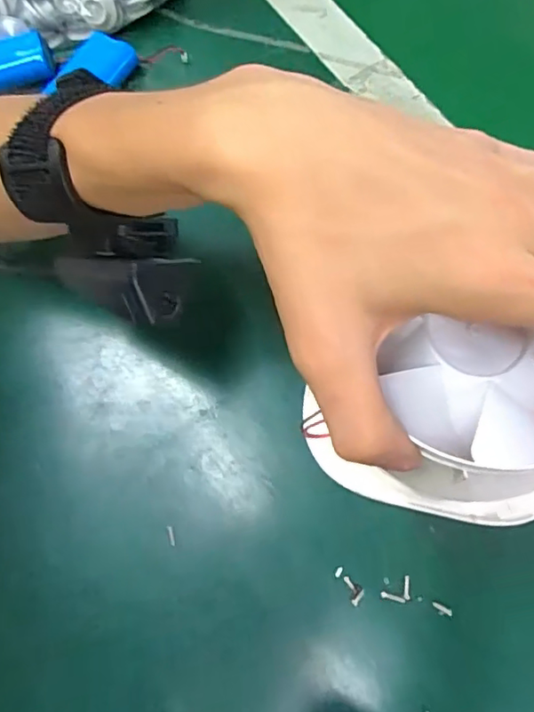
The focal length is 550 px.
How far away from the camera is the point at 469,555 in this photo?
25.5 cm

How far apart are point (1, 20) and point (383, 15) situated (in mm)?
320

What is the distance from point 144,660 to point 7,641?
0.06 metres

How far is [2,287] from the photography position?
334 millimetres

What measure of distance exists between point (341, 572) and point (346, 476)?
42mm

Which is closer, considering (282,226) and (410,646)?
(282,226)

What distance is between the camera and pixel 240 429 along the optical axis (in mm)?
293

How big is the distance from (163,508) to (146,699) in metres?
0.08

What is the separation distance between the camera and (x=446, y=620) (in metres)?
0.25

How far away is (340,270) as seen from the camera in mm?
162

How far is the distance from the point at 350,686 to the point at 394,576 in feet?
0.16

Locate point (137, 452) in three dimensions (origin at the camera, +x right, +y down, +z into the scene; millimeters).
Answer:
(-62, 46, 295)

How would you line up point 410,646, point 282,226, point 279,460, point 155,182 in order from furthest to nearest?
point 279,460, point 410,646, point 155,182, point 282,226

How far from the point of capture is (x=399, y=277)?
16.0 centimetres

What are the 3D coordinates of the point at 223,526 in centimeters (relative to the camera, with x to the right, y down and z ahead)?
(-1.8, 8.0, 27.8)

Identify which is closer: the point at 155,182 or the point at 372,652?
the point at 155,182

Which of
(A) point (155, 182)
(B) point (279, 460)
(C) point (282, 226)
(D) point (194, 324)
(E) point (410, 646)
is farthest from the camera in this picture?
(D) point (194, 324)

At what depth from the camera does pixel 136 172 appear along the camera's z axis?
193 millimetres

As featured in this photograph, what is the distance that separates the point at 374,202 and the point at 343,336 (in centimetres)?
4.1

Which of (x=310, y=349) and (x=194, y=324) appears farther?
(x=194, y=324)

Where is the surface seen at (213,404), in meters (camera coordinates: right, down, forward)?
(-0.025, 0.023, 0.300)

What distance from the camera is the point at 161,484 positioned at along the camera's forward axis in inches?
11.31

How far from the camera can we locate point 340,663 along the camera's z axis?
254 mm
